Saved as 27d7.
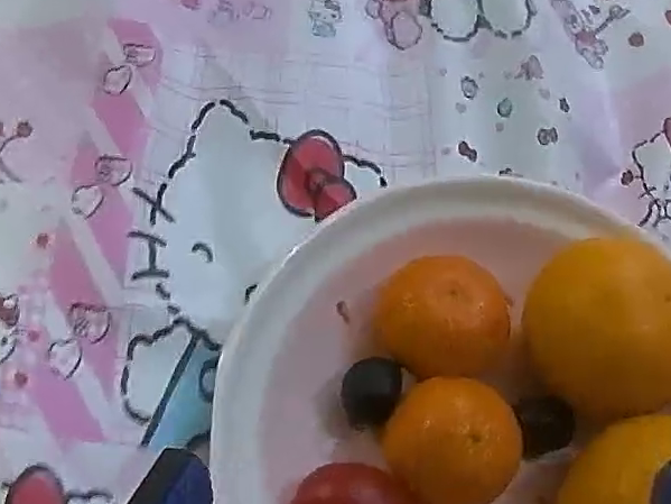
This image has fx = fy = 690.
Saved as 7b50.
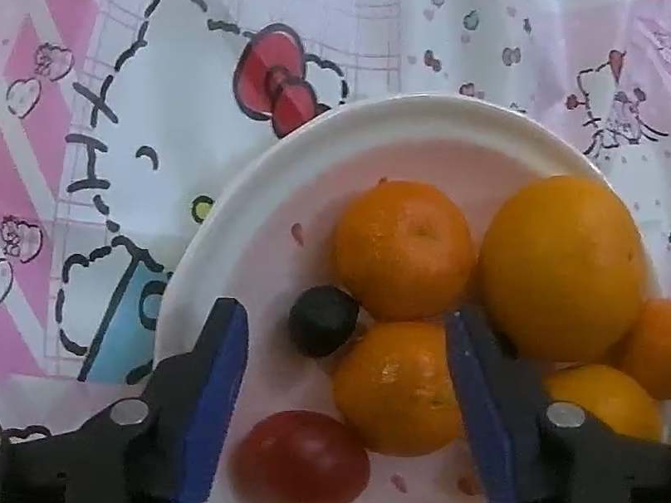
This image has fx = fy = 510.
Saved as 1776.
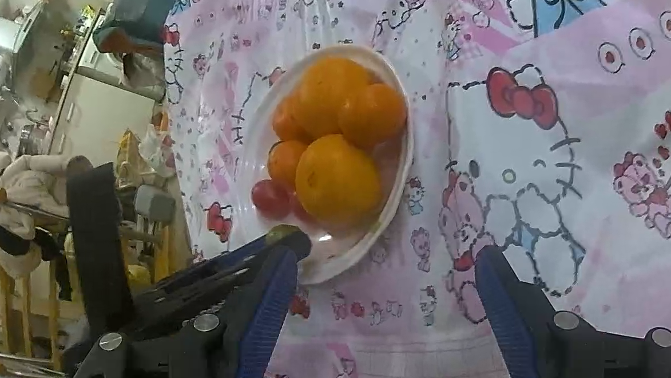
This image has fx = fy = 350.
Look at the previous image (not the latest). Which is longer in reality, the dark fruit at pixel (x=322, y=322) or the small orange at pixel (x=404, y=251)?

The small orange

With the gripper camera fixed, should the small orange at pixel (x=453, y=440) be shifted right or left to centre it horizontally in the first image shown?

Left

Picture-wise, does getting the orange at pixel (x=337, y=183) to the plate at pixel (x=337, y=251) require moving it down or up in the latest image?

Down

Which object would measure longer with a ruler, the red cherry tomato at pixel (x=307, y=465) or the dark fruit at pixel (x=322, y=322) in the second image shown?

The red cherry tomato

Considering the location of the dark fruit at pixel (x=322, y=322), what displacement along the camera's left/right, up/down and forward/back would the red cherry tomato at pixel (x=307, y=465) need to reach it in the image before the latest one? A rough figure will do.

0 centimeters right, then 4 centimeters up, then 2 centimeters forward

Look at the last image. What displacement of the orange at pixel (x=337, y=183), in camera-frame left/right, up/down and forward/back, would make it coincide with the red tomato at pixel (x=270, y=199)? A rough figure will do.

7 centimeters left, then 2 centimeters down, then 8 centimeters forward

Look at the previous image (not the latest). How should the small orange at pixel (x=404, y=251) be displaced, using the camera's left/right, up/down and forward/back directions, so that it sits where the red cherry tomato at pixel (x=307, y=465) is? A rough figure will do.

3 centimeters left, then 6 centimeters down, then 2 centimeters back

